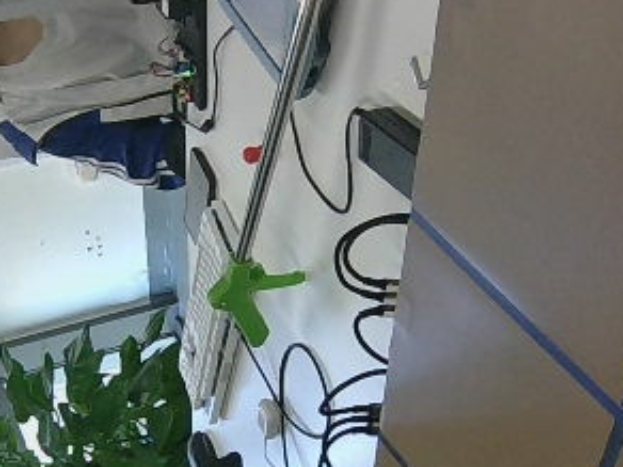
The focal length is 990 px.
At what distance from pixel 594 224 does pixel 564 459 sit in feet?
0.553

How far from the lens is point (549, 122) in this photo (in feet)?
1.958

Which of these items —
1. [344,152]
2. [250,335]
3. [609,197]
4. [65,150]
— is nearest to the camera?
[609,197]

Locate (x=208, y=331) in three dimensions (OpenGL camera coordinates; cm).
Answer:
(-15.2, -14.4, -145.3)

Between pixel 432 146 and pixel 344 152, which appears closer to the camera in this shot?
pixel 432 146

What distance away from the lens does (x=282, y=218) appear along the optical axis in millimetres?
1180

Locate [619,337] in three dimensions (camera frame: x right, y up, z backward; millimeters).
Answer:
(176, -60, -579)

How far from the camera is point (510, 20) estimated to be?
1.997ft

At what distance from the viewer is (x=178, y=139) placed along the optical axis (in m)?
1.761

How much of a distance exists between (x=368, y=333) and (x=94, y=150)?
3.039ft

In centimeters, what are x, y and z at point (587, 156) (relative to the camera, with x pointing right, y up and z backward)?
(15.3, 4.2, -57.3)

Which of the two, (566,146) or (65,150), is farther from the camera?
(65,150)

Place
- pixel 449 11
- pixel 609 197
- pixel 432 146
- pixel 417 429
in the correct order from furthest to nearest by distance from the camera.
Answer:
1. pixel 417 429
2. pixel 432 146
3. pixel 449 11
4. pixel 609 197

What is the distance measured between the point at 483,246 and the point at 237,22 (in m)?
0.516

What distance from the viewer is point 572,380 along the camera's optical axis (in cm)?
62.7

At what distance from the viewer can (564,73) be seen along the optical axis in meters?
0.577

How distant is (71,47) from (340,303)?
2.491 ft

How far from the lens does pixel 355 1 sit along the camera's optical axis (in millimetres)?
920

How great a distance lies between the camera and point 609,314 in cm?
58.5

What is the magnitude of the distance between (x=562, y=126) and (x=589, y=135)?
2.3 cm

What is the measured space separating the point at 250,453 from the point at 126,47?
0.687 metres

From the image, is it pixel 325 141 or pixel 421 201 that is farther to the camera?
pixel 325 141

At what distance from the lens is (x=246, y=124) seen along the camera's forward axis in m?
1.208
